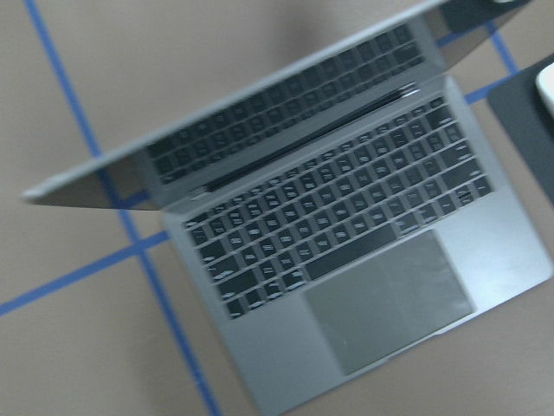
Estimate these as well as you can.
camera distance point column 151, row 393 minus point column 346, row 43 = 201 millimetres.
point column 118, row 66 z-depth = 389 millimetres.
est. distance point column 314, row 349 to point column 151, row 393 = 157 millimetres.
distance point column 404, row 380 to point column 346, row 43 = 317 millimetres.
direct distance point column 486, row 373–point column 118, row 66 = 455 millimetres.
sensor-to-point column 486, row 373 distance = 374 millimetres.
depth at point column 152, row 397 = 373 millimetres.
